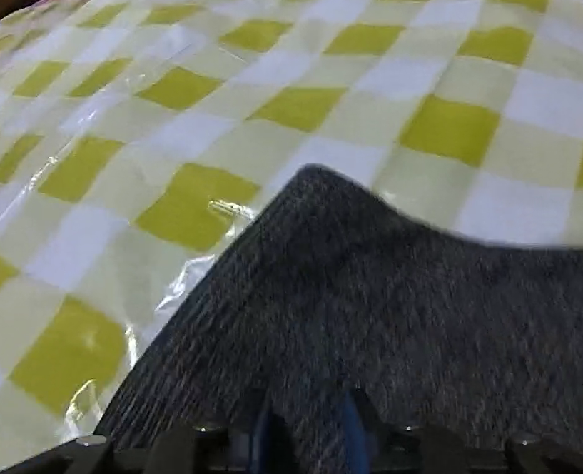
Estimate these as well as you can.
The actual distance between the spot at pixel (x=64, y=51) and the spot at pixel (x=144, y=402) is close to 503 mm.
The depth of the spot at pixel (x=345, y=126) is 327 mm.
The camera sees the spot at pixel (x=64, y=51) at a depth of 533 mm.
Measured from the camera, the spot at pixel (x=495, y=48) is 360 mm away.
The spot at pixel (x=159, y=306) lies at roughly 249 mm from the camera.
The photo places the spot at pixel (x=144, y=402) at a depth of 159 mm.
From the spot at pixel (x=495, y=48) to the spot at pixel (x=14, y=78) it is 506 mm.
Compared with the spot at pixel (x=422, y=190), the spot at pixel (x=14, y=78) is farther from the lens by 264 mm.
